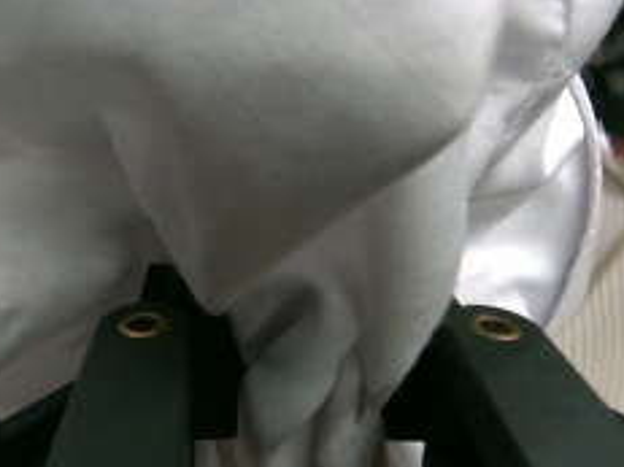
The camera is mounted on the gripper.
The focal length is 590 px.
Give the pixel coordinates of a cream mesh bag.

I can't tell, because I don't see any cream mesh bag.

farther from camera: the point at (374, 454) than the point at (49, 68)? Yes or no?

Yes.

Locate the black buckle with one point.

This photo doesn't show any black buckle.

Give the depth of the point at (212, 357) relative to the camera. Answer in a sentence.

Seen from the camera, the point at (212, 357) lies at a depth of 82 millimetres.

